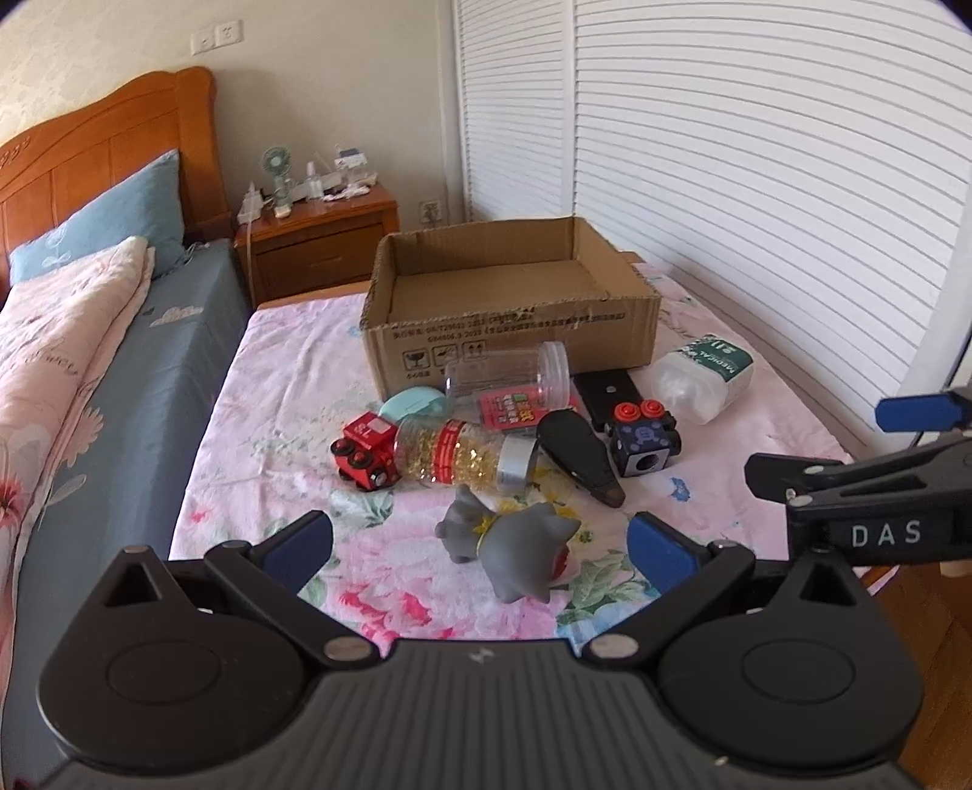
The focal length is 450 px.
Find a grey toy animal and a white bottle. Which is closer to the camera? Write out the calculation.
Grey toy animal: at (521, 547), depth ~ 23.3 cm
White bottle: at (697, 380), depth ~ 33.1 cm
Depths: 23.3 < 33.1
Closer: grey toy animal
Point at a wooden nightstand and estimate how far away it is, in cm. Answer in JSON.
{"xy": [325, 245], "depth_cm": 116.3}
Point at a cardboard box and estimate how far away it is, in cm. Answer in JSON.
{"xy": [474, 289], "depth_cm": 52.0}
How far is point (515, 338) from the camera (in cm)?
36.4
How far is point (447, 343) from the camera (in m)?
0.359
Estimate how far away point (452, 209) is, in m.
1.619
